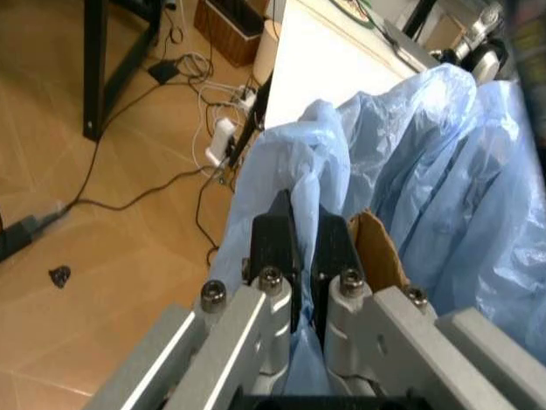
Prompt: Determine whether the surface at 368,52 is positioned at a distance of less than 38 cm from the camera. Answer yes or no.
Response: no

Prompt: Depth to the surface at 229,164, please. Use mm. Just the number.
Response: 1264

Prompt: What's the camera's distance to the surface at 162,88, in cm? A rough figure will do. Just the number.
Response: 145

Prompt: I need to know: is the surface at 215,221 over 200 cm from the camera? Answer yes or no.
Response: no

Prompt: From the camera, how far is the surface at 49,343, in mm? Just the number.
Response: 739

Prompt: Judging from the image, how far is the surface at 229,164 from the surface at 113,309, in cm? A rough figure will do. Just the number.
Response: 63

